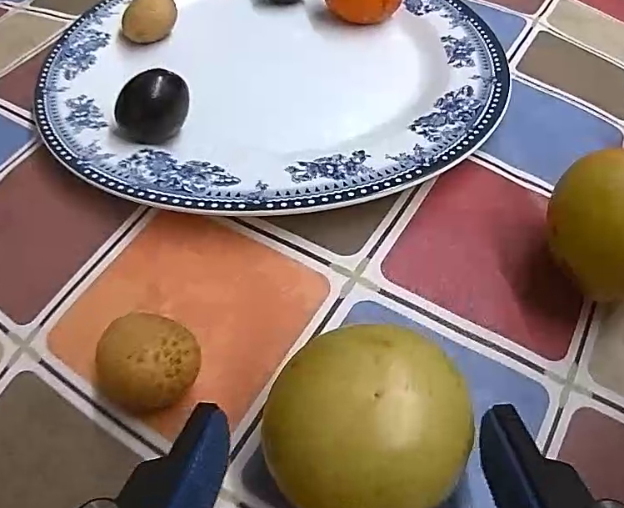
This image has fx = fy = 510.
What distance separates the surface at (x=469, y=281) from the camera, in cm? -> 16.1 centimetres
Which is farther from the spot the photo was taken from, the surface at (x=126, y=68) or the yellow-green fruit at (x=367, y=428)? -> The surface at (x=126, y=68)
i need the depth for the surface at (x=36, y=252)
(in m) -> 0.164 metres
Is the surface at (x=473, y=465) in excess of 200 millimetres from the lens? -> Nope
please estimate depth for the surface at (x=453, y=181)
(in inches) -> 7.4 inches
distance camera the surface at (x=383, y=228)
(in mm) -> 173 millimetres
